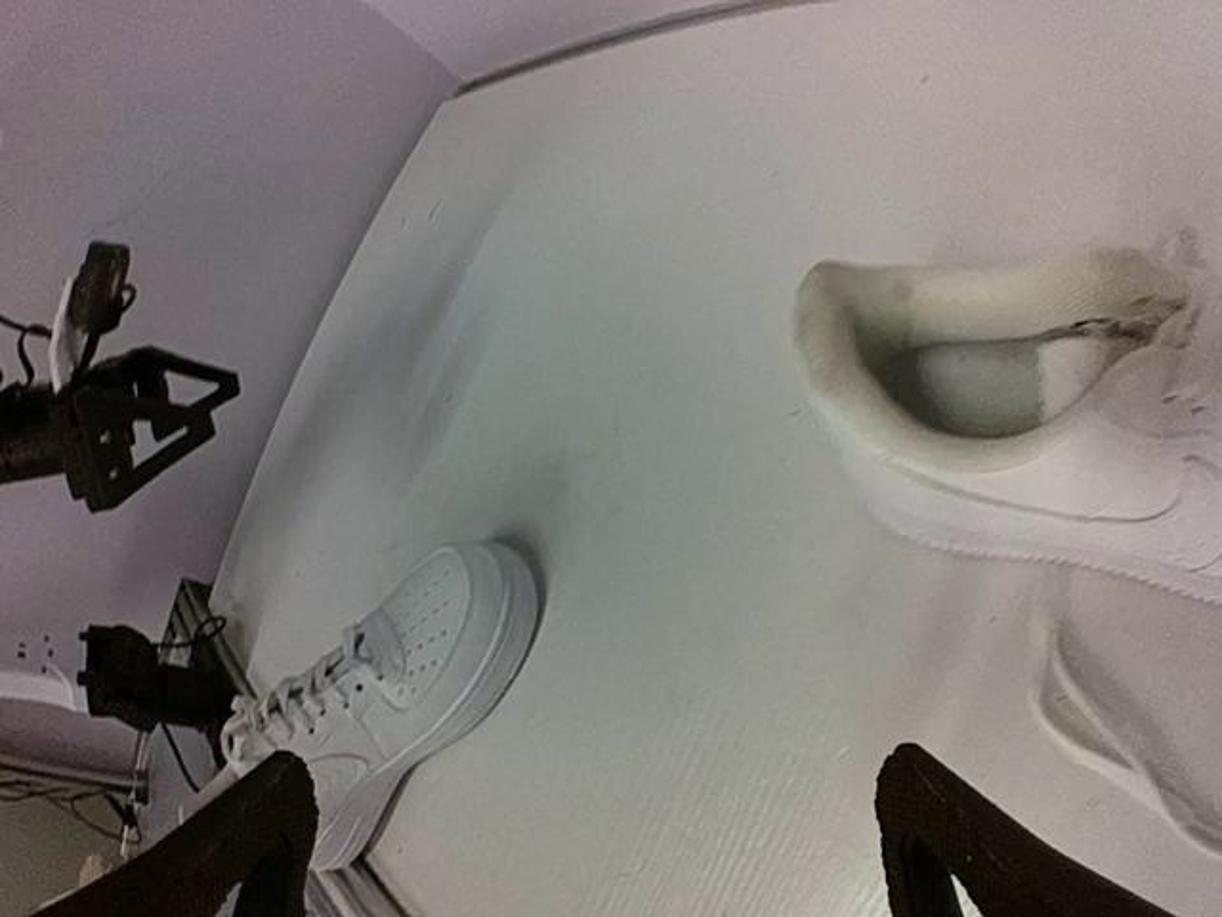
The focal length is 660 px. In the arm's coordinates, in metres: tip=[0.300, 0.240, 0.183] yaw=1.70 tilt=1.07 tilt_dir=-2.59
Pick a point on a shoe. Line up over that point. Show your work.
Shoe: at (426, 667)
Going straight down, the gripper lands at: (885, 756)
Error right in the picture ~ -0.223 m
Error up in the picture ~ 0.055 m
Picture right, in the arm's axes = (cos(yaw), sin(yaw)) = (cos(1.70), sin(1.70)) = (-0.129, 0.992)
Picture up, in the arm's axes = (-sin(yaw), cos(yaw)) = (-0.992, -0.129)
Move = error right * picture right + error up * picture up = -0.223 * (-0.129, 0.992) + 0.055 * (-0.992, -0.129) = (-0.026, -0.228) m
Goal = tip + move = (0.300, 0.240) + (-0.026, -0.228) = (0.274, 0.012) m
Length of the move = sqrt((-0.026)**2 + (-0.228)**2) = 0.229 m
Lined up to begin with (within 0.02 m)? 0.229 >= 0.02, so no
